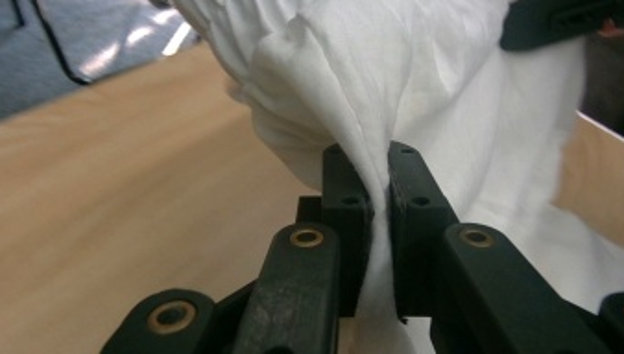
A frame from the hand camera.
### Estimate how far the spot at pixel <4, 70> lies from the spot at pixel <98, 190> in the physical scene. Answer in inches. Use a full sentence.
A straight line from the spot at pixel <98, 190> to the spot at pixel <4, 70> would be 49.3in long.

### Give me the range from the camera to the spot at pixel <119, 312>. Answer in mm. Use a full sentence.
Looking through the camera, the spot at pixel <119, 312> is about 244mm away.

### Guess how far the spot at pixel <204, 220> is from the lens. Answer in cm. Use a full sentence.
The z-distance from the camera to the spot at pixel <204, 220> is 28.8cm.

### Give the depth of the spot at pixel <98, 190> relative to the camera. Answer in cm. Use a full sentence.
The estimated depth of the spot at pixel <98, 190> from the camera is 29.3cm.

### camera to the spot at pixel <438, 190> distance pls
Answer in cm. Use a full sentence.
The depth of the spot at pixel <438, 190> is 8.2cm.

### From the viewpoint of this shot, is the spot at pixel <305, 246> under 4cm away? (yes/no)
no

